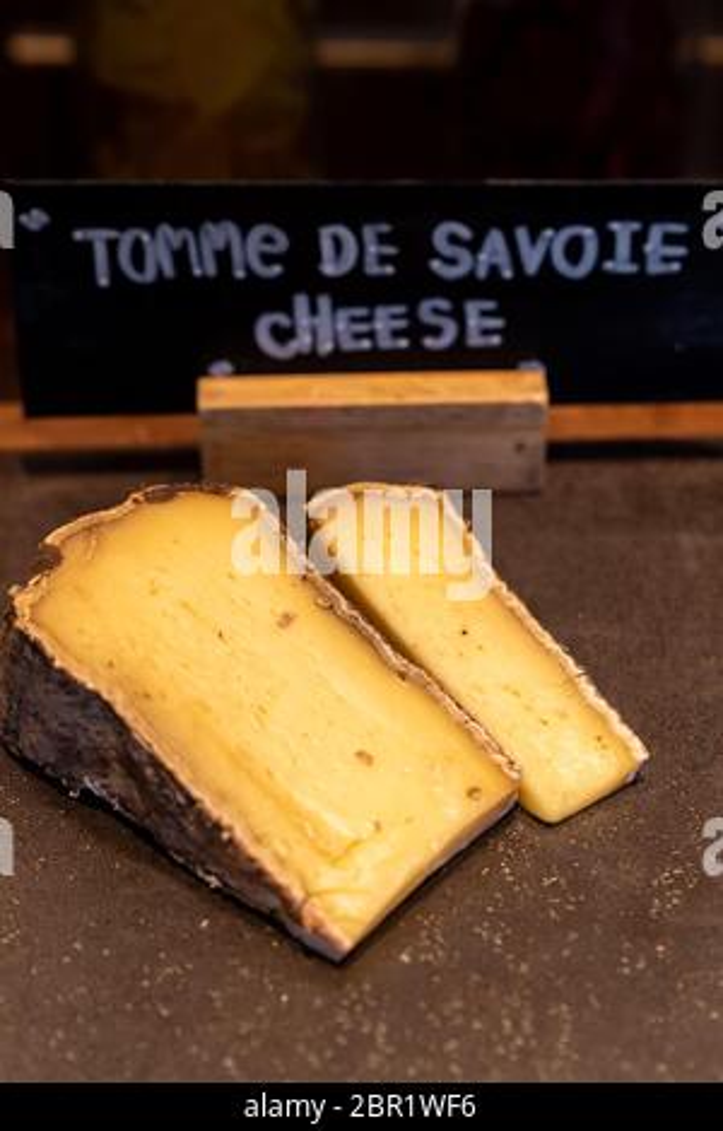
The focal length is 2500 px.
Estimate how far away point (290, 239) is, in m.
0.565
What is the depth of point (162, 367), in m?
0.581
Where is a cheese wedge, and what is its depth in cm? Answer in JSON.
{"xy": [475, 640], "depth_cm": 51.1}
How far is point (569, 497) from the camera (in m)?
0.586
